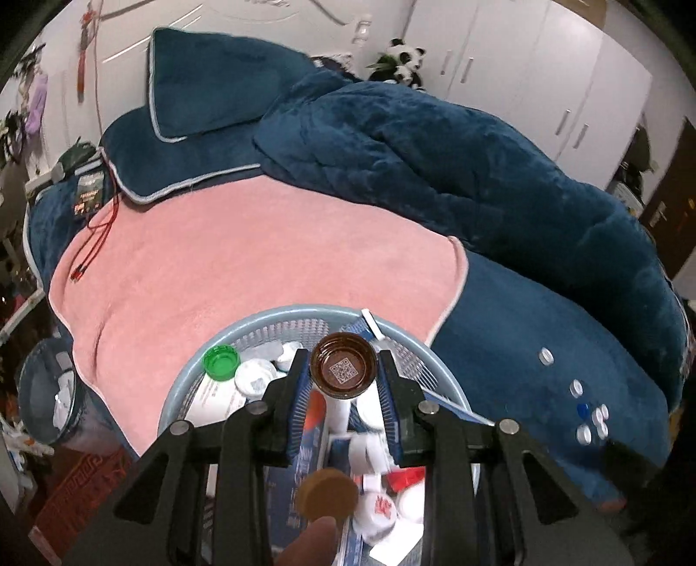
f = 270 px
The pillow at pixel (x=209, y=87) has a depth from the camera of 452 mm.
Looking through the camera, the pink towel at pixel (x=262, y=261) is about 369 mm away.
The camera is separated from the spot at (x=197, y=169) by 426 mm.
From where the picture was taken, the heaped blue duvet at pixel (x=436, y=153) is about 496 mm away.
In camera coordinates, the brown cap at pixel (x=342, y=369) has a depth of 129 mm.
